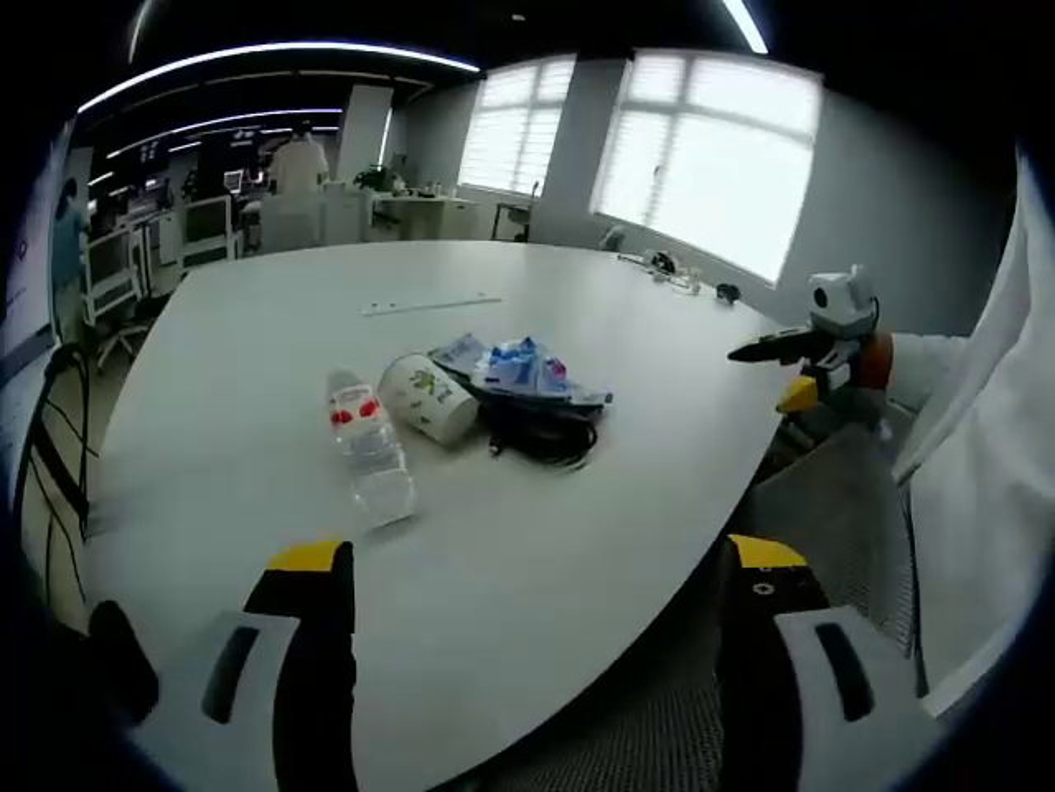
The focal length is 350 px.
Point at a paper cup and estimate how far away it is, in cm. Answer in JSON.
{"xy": [419, 391], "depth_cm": 30.3}
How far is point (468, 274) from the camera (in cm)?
82.5
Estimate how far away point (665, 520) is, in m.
0.302
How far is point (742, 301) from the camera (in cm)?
206.4
